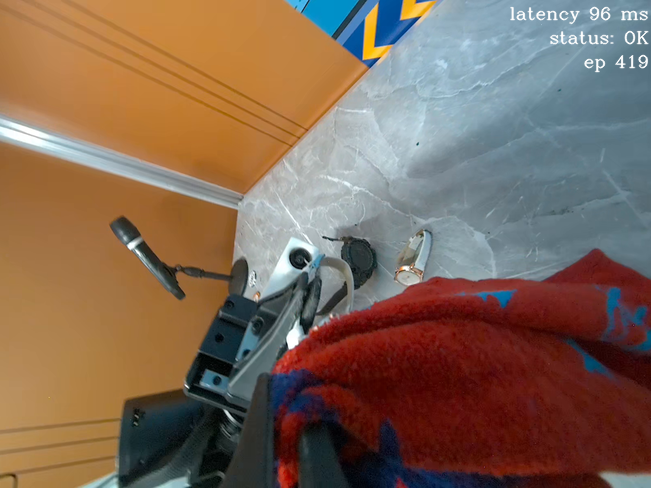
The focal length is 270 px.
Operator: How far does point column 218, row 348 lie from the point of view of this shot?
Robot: 18.7cm
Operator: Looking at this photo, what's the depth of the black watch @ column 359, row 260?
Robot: 37.7cm
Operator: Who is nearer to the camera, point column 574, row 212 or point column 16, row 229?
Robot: point column 574, row 212
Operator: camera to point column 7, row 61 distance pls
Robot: 47.0cm
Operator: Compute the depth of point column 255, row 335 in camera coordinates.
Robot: 18.8cm
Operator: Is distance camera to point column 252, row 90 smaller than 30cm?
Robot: no
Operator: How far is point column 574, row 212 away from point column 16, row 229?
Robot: 100.1cm
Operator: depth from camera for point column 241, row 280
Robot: 75.0cm
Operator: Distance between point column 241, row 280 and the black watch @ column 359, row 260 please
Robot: 47.3cm
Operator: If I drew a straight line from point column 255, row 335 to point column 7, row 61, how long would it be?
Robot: 74.8cm
